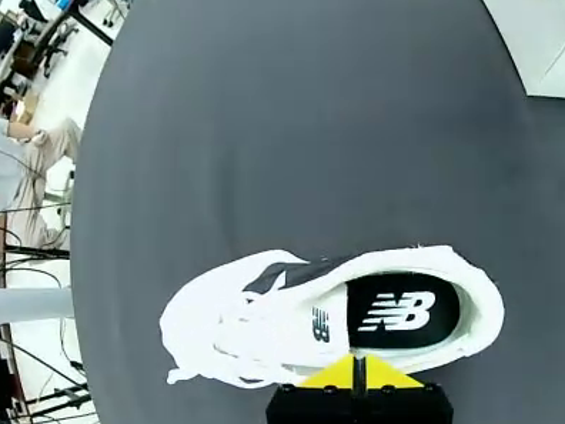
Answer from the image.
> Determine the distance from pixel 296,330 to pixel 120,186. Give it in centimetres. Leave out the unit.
34.3
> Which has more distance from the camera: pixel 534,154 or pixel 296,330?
pixel 534,154
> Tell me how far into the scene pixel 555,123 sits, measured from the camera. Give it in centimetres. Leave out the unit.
21.1
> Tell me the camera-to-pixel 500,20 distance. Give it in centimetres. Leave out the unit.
23.7
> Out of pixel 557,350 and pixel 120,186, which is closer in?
pixel 557,350
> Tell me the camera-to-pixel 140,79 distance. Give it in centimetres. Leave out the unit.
43.2
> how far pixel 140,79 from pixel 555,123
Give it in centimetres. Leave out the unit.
58.5
